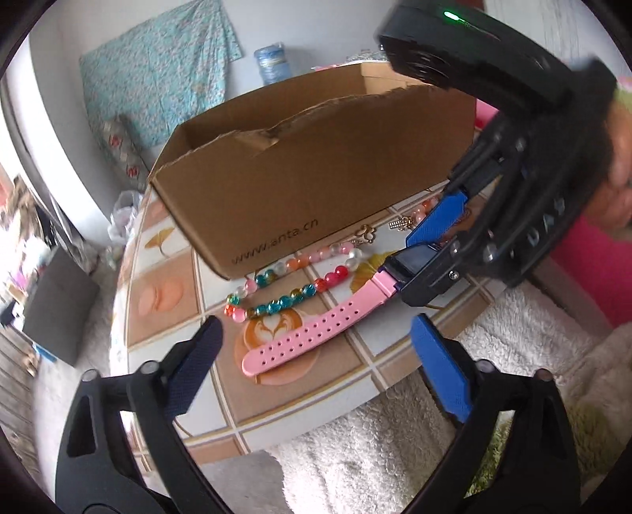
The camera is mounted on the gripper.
How far is it from the white fluffy rug at x=375, y=455 over to the cardboard box at x=316, y=178, in metres?
0.201 m

Please tell me whether the cardboard box at x=316, y=178 or the tiled table at x=165, y=293 is farther from the camera.
The tiled table

Is the spot at pixel x=150, y=194 less than 0.2 m away from where the picture was taken? (Y/N)
N

